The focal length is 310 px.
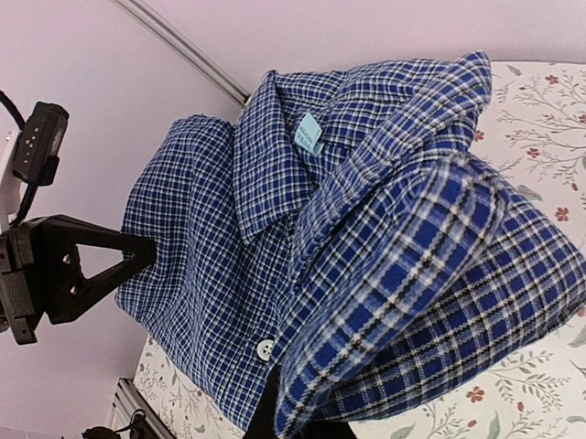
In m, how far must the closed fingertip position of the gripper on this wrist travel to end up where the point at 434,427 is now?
0.250

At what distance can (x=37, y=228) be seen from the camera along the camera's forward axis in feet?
0.457

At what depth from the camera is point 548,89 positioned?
0.934ft

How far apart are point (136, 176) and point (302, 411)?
0.613 m

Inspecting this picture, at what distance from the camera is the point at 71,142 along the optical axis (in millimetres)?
457

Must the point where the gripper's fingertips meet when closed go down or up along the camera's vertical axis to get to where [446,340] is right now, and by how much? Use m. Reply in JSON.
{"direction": "up", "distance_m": 0.023}

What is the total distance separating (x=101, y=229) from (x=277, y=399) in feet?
0.567

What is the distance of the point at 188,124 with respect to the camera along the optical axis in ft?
0.680

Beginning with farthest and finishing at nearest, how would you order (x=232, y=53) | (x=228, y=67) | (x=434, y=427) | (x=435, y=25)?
(x=228, y=67)
(x=232, y=53)
(x=435, y=25)
(x=434, y=427)

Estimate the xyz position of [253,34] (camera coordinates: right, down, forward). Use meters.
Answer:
(-0.078, -0.341, 0.510)

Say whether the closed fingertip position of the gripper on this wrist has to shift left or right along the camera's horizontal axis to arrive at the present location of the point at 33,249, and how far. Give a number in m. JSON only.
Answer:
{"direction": "left", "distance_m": 0.149}

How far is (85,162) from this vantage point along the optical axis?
0.484 meters

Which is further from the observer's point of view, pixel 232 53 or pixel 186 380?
pixel 232 53

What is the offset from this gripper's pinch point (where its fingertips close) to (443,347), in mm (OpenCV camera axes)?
(34, -21, -29)

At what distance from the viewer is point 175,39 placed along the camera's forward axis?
55.9 cm

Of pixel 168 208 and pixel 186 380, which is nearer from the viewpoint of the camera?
pixel 168 208

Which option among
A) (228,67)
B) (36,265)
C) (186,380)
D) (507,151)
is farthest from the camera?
(228,67)

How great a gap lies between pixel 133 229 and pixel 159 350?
1.385ft

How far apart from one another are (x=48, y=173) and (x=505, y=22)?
1.692 ft

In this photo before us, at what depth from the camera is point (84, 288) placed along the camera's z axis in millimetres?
171

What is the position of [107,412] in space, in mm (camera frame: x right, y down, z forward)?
(-439, 458, 539)

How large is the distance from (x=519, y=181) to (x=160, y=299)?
0.369m

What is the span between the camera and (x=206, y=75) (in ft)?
2.136

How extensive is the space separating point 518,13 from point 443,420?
1.584 ft

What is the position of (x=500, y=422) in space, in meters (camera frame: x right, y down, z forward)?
(0.191, 0.191, 0.203)

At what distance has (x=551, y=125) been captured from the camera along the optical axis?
272 mm

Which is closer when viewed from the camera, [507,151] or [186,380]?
[507,151]
